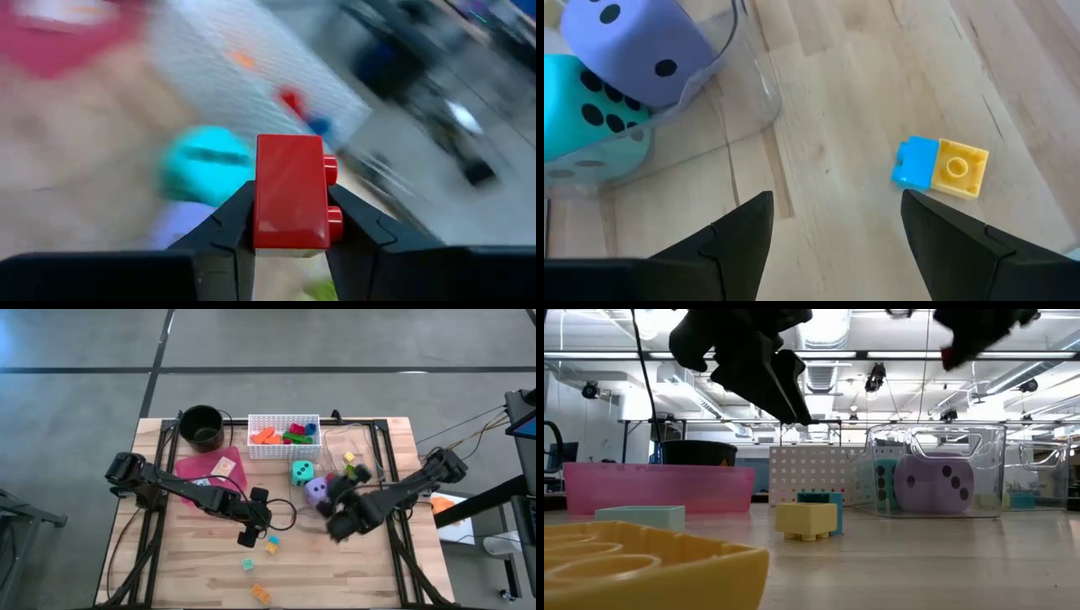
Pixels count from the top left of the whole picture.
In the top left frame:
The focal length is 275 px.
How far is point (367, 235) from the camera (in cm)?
6.4
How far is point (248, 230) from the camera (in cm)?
7.5
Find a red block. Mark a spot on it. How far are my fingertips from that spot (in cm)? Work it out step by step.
Where the fingertips would meet: at (292, 196), depth ~ 10.9 cm
Red block: at (289, 194), depth ~ 7.5 cm
Forward = object depth - fingertip depth = 7.5 - 10.9 = -3.4 cm
Right of the fingertips ~ -0.4 cm
Down from the fingertips ~ -0.6 cm
Total distance = sqrt(forward**2 + right**2 + down**2) = sqrt((-3.4)**2 + (-0.4)**2 + (-0.6)**2) = 3.5 cm
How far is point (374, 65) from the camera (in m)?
2.46
